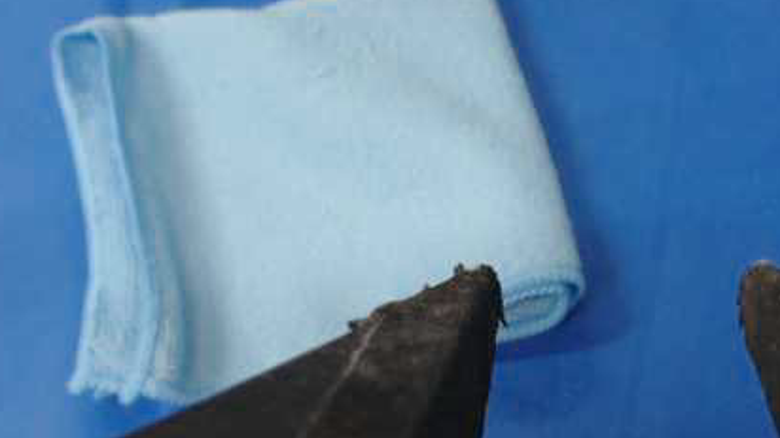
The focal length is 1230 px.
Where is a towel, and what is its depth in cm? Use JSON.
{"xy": [294, 162], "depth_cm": 38.9}
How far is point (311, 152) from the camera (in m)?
0.390
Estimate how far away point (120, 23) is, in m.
0.400
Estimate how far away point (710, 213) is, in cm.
37.8
